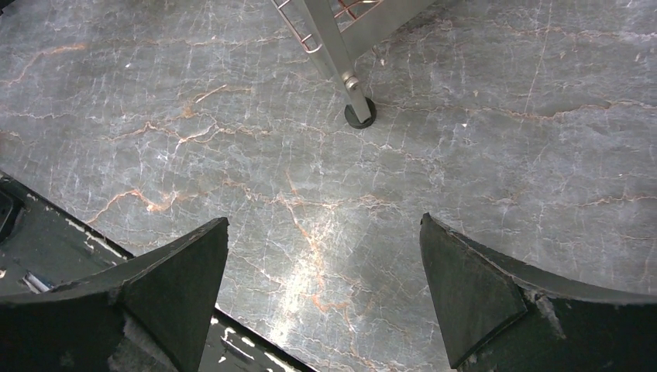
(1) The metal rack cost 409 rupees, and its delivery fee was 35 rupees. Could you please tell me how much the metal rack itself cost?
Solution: The metal rack cost 409 rupees.
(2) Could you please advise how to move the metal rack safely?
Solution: Please hold it by its sturdy frame rather than the thin wires, and lift it instead of dragging it.
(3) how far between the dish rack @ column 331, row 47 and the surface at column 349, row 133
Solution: ~9.6 cm.
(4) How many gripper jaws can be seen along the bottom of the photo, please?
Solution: Two gripper jaws can be seen.
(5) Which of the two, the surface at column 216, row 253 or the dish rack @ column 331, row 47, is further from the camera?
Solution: The dish rack @ column 331, row 47.
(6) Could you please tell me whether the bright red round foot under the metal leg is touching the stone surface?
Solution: The foot is black, not red.
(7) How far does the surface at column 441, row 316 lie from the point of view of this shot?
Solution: ~12.3 cm.
